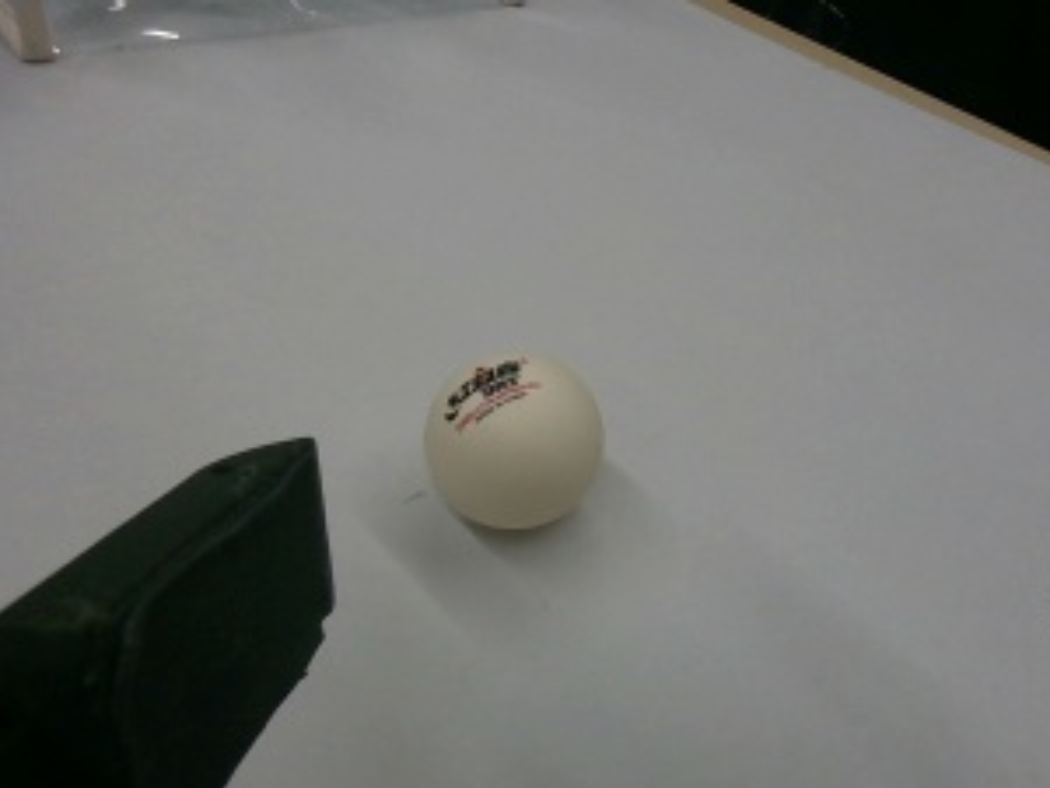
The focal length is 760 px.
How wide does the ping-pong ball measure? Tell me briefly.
Around 36mm across.
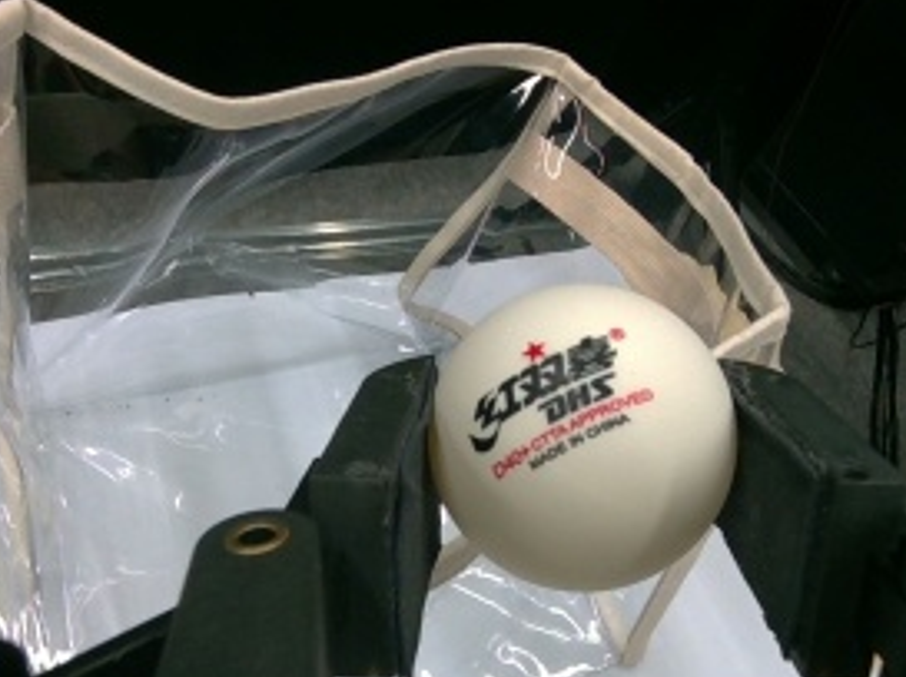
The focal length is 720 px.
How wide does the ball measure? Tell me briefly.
Around 38mm across.
